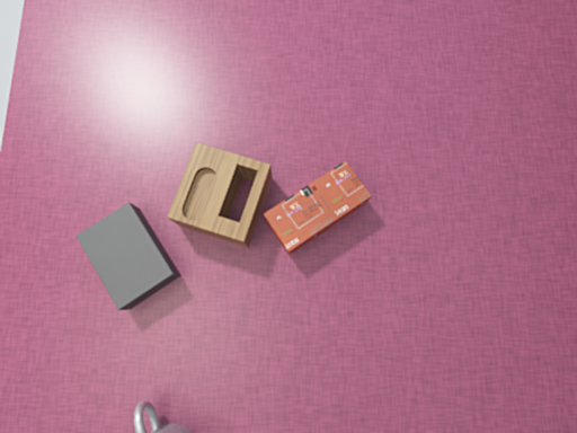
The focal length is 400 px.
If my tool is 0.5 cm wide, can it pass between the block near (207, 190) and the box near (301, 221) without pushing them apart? yes
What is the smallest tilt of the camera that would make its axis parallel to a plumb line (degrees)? 12°
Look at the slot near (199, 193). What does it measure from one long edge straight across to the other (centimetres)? 2.9 cm
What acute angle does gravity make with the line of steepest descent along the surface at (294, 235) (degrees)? 90°
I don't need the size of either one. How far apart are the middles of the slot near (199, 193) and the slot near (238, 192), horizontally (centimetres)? 4.9 cm
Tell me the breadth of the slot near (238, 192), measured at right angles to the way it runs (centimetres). 2.9 cm
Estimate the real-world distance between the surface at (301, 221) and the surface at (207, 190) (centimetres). 12.7 cm
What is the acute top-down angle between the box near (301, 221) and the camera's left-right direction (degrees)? 34°
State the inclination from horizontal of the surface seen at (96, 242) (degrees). 0°
